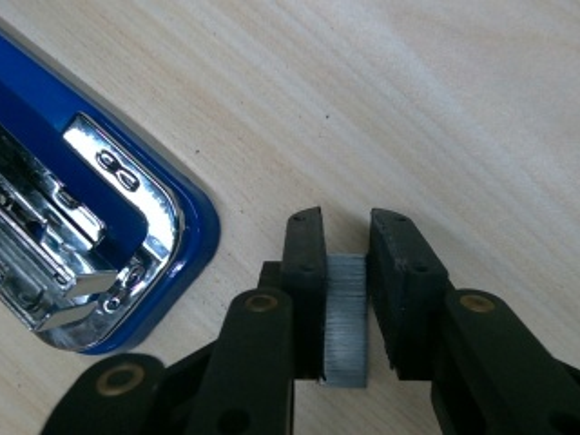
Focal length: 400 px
Prompt: How distant is the spot at (82, 136) from the spot at (544, 160) (cm)?
Response: 12.7 cm

Prompt: How far away does the spot at (26, 414) sit from the point where this was shot (cm)?
Response: 12.6 cm

Prompt: Estimate, in the real 3D scene, the distance from the spot at (26, 414) to the spot at (151, 189). Report lengths in cm.
Response: 8.5 cm

Prompt: What depth does the camera see the spot at (544, 160) at (cm)?
Response: 10.5 cm

Prompt: the depth at the spot at (390, 214) (cm)?
Response: 10.7 cm

Prompt: Find the distance between the spot at (336, 124) and the camera. Report lengths in cm.
Response: 11.4 cm

Prompt: In this picture, how far from the camera is the spot at (82, 136) (cm)?
Response: 10.9 cm

